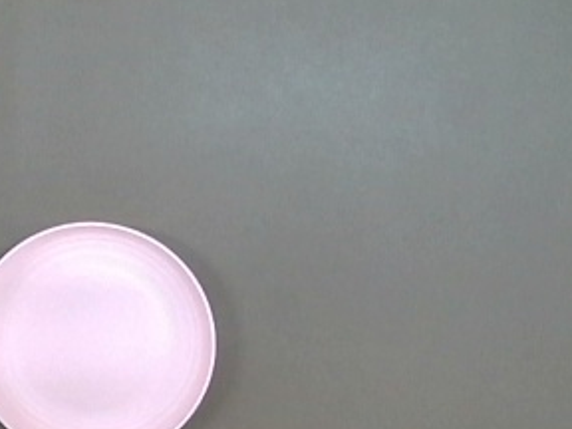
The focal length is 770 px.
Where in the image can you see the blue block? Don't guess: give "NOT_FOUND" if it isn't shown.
NOT_FOUND
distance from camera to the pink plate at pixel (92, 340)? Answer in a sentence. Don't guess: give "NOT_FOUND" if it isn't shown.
The depth of the pink plate at pixel (92, 340) is 61.1 cm.
